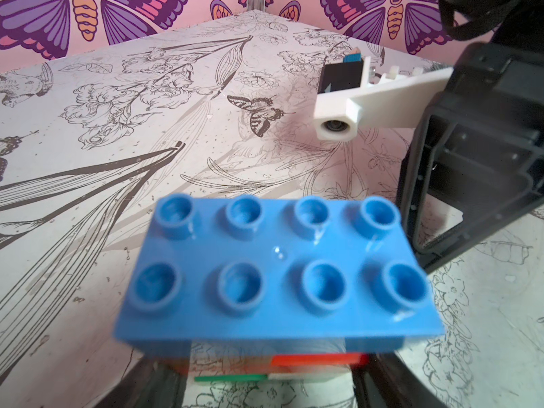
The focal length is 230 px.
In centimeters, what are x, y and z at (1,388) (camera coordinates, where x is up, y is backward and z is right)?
(-8.0, -10.7, -12.6)

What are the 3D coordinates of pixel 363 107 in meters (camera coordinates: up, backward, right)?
(0.064, -0.161, 0.064)

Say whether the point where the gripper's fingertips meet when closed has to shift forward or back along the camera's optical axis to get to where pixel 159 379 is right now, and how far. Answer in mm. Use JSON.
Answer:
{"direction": "back", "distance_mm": 27}

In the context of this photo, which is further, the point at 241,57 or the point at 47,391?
the point at 241,57

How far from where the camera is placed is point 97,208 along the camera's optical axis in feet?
0.565

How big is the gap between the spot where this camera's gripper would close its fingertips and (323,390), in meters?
0.051

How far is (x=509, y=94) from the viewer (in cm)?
9.8

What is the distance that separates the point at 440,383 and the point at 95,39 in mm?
562

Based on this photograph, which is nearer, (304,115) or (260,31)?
(304,115)

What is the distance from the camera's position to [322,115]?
16.3cm

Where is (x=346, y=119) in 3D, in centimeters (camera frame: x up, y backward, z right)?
(5.6, -15.9, 5.2)

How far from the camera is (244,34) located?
0.445m

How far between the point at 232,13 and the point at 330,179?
563 mm

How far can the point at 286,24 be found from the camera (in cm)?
50.6

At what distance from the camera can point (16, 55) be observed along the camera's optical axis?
1.002ft

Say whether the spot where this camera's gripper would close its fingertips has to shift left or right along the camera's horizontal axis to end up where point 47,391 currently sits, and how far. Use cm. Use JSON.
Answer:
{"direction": "left", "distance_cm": 10.5}

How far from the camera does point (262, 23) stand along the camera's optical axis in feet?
1.632

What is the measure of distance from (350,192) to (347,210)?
0.148 meters

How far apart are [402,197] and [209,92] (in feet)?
0.851

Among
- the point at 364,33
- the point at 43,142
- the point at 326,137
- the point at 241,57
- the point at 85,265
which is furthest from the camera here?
the point at 364,33

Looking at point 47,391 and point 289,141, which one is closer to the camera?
point 47,391

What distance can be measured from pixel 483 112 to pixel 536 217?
6.57 inches

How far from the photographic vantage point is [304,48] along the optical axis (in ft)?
1.376

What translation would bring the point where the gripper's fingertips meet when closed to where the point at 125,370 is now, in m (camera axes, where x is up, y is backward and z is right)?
(-0.028, -0.019, -0.073)

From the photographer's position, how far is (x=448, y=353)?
13.1cm

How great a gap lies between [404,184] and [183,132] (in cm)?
20.8

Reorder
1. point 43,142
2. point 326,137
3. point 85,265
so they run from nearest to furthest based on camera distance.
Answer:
point 85,265, point 326,137, point 43,142
